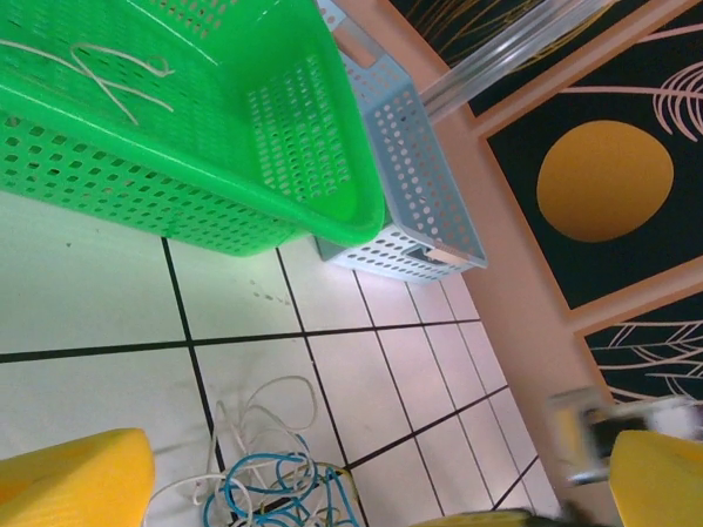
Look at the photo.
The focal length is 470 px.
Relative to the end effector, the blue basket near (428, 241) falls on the right.
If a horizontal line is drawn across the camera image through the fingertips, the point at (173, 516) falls below it.
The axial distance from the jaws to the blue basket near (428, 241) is 0.31 m.
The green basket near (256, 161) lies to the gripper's left.
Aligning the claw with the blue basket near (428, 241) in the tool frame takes 0.04 m to the right and 0.07 m down.
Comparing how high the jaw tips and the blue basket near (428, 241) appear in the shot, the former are lower.
